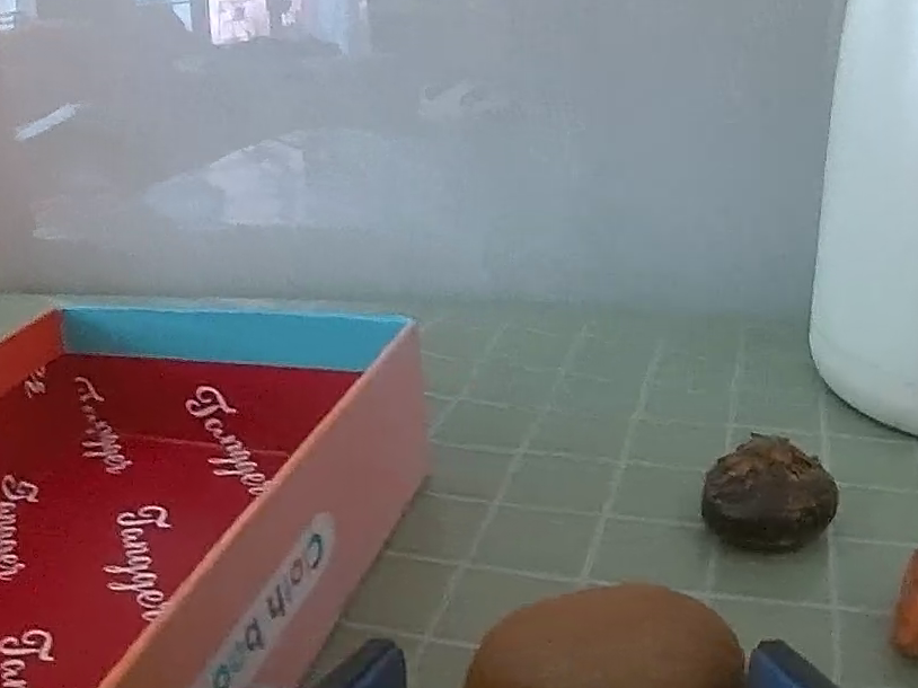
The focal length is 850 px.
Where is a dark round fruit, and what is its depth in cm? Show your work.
Location: (769, 493)
Edges: (725, 456), (810, 540)
Apparent span = √((810 − 725)² + (540 − 456)²) = 120 px
True span ≈ 3.7 cm
Depth = focal length × true span ÷ apparent span = 850 × 3.7 ÷ 120 = 26.2 cm
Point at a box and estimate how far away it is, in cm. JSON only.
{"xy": [149, 503], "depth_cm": 27.5}
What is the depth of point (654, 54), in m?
0.38
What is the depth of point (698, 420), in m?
0.33
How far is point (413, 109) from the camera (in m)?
0.42
